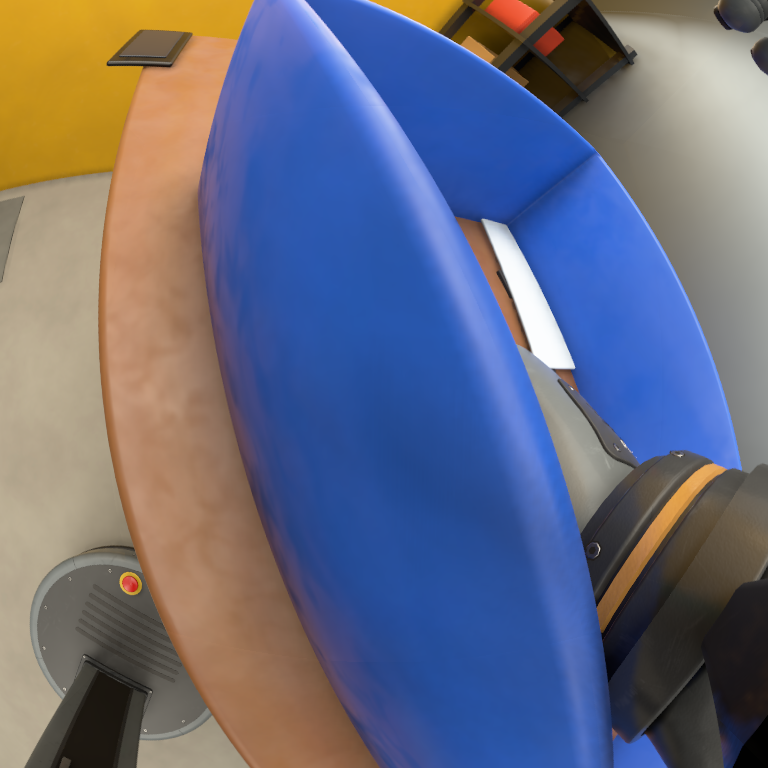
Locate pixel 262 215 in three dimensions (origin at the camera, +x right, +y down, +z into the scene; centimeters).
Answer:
(-3.8, -5.3, 9.8)

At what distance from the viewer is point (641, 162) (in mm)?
775

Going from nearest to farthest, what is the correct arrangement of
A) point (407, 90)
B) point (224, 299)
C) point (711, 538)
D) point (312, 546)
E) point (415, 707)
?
point (711, 538) < point (415, 707) < point (312, 546) < point (224, 299) < point (407, 90)

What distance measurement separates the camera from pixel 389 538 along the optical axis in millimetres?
67

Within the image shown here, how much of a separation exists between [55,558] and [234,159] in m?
1.008

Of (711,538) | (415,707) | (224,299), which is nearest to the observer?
(711,538)

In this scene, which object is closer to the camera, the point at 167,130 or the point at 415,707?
the point at 415,707

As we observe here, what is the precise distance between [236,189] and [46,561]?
1.018m

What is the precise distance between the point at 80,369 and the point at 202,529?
0.931m

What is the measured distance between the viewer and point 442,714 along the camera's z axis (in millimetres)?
63

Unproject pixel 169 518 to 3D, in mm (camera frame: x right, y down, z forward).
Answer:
(-112, 70, 153)

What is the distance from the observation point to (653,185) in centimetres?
77.1

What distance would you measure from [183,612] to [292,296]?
171 mm

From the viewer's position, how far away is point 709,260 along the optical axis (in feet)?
2.267

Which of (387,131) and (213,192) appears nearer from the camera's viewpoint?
(387,131)

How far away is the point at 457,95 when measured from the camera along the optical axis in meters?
0.210

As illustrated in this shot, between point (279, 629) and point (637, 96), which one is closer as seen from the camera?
point (279, 629)

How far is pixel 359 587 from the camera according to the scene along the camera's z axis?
0.278 feet

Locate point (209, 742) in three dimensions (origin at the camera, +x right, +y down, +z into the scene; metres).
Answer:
(-0.475, 0.977, 0.519)

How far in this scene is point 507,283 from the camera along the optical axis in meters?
0.381

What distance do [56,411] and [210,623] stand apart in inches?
36.52

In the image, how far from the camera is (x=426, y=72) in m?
0.183

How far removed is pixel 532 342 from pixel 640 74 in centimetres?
125.7
